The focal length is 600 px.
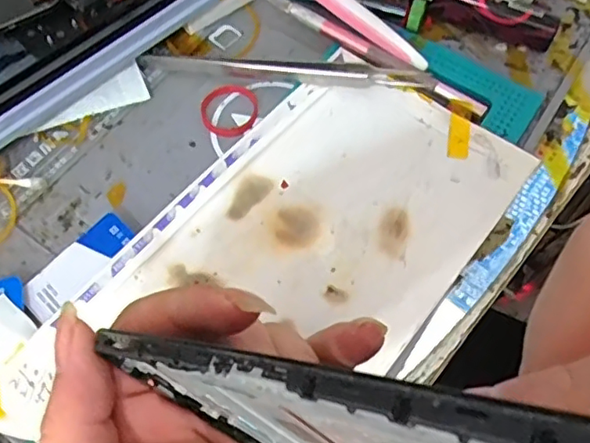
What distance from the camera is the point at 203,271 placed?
0.256 meters

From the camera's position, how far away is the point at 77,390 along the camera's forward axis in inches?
6.40

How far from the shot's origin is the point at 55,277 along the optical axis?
0.258 m

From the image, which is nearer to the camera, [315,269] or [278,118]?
[315,269]

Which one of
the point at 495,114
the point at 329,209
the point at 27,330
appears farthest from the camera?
the point at 495,114

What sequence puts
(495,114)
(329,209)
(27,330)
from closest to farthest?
(27,330) → (329,209) → (495,114)

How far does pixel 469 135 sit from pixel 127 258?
0.565 feet

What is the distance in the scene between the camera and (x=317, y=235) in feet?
0.869

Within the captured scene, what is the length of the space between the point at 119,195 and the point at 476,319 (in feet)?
0.572

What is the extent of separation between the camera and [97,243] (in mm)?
263

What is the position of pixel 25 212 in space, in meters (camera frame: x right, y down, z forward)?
(-0.126, -0.004, 0.277)

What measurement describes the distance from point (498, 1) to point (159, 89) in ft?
0.620

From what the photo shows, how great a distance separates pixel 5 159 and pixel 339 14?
0.187m

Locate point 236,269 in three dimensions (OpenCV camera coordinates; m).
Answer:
(-0.025, 0.021, 0.257)

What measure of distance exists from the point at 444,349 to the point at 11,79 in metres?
0.236

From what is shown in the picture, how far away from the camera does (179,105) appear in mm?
309

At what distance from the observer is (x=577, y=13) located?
34.4cm

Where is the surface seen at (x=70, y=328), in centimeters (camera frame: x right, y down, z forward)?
(-6.5, 3.1, 17.2)

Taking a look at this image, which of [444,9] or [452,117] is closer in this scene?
[452,117]

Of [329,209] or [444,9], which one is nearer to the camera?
[329,209]

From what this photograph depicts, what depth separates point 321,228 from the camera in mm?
266

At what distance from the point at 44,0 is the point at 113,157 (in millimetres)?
79

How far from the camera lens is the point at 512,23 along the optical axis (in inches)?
12.68
